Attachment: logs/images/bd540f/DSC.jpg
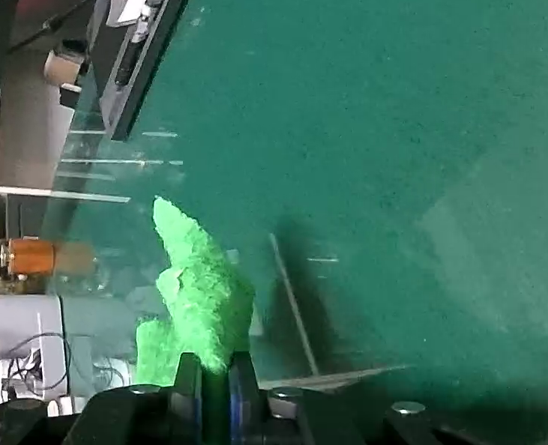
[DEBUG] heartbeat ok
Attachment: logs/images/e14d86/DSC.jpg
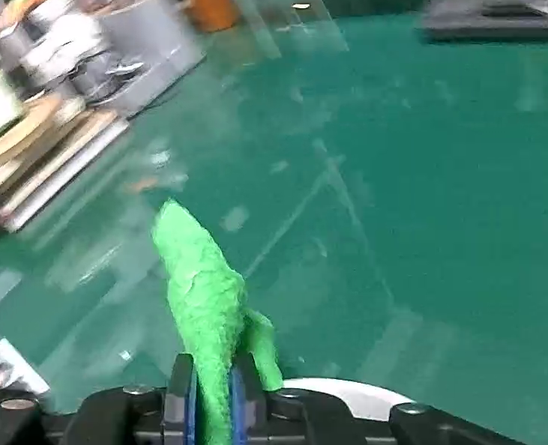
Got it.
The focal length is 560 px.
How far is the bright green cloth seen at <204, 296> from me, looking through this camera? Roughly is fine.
About 15 cm.
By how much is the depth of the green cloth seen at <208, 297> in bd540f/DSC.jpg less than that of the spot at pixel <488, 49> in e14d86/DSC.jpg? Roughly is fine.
20 cm.
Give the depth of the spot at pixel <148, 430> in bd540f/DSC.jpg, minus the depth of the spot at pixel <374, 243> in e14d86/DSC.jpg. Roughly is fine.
-18 cm.
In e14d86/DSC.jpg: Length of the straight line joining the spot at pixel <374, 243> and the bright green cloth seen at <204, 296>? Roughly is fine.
About 14 cm.
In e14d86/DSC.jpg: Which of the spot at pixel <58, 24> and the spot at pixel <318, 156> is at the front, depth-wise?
The spot at pixel <318, 156>.
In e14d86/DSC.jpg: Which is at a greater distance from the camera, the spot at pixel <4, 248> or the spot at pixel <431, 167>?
The spot at pixel <4, 248>.
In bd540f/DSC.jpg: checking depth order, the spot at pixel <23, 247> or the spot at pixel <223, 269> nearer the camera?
The spot at pixel <223, 269>.
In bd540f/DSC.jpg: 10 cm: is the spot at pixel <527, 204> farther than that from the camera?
Yes.
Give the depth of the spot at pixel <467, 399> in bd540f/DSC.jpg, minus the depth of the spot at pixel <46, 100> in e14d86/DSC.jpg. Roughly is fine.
-35 cm.
